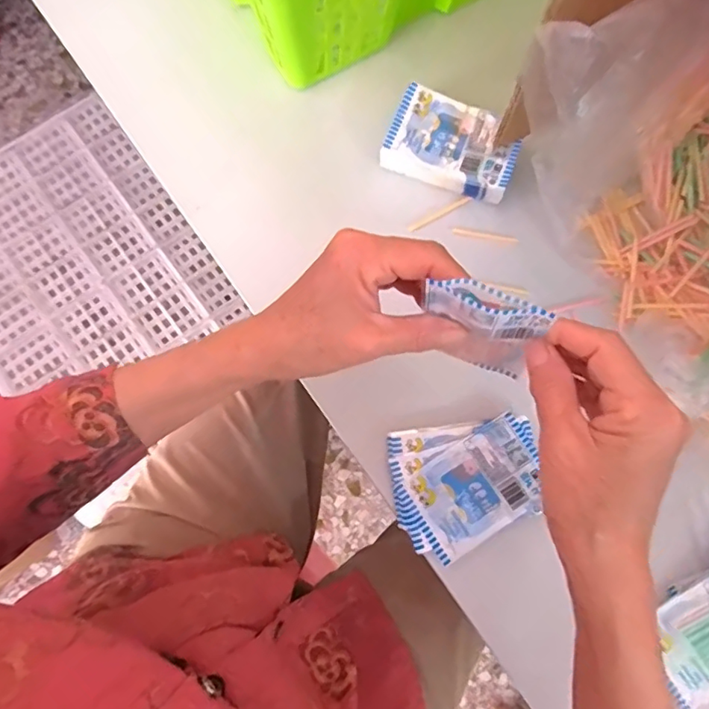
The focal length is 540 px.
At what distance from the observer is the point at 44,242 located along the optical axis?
32.06 inches

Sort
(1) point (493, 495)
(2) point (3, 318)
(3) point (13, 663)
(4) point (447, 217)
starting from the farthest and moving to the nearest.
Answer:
(2) point (3, 318), (4) point (447, 217), (1) point (493, 495), (3) point (13, 663)

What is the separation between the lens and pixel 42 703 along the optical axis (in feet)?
0.763

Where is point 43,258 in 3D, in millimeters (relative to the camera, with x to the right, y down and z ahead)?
(-465, -144, 809)

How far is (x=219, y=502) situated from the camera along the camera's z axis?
512 mm

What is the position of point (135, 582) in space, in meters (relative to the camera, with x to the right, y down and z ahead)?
(-0.169, 0.176, 0.417)

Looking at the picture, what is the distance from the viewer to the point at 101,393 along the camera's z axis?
0.304 meters

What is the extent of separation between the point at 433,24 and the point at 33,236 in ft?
2.140

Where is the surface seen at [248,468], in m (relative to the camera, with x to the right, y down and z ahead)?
(-0.105, 0.114, 0.540)

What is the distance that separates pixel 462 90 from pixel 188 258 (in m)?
0.477

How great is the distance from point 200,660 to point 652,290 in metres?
0.419

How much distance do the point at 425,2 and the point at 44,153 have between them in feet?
2.172

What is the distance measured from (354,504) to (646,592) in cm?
81.5

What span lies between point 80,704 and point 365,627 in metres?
0.302

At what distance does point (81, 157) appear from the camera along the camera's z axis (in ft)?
2.757

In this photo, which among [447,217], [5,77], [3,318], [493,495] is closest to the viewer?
[493,495]

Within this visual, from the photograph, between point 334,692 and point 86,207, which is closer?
point 334,692

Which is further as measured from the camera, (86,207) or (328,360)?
(86,207)

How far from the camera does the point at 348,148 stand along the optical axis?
528 mm

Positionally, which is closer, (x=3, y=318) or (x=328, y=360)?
(x=328, y=360)

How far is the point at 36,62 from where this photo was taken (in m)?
1.183

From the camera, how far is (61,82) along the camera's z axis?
1.189 meters

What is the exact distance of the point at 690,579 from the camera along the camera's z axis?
1.244 feet
